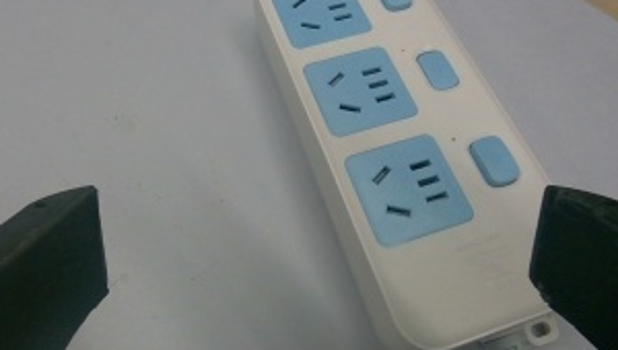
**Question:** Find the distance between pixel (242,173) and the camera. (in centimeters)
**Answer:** 18.3 cm.

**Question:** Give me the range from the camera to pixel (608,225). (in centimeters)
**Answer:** 7.8 cm.

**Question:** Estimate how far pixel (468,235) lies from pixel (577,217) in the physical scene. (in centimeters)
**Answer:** 6.4 cm.

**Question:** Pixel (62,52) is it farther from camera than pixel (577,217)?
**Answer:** Yes.

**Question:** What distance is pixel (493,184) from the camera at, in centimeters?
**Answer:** 15.5 cm.

